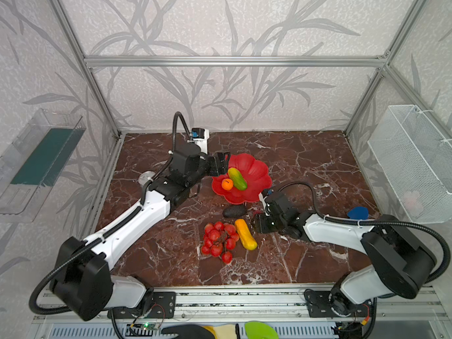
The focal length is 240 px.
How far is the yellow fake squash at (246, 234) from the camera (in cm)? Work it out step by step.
Actual size ~ 12.2 cm
Edges: (238, 218), (253, 250)
Size in pixels = sqrt((253 - 238)**2 + (250 - 218)**2) = 35 px
Depth = focal length * actual size / size in pixels = 240 * 12.2 / 35 = 83.7 cm
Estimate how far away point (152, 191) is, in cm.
56.6
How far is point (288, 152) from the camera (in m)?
1.165
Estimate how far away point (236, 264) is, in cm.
83.6
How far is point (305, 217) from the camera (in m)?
0.665
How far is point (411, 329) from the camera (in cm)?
72.2
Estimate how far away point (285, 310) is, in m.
0.750
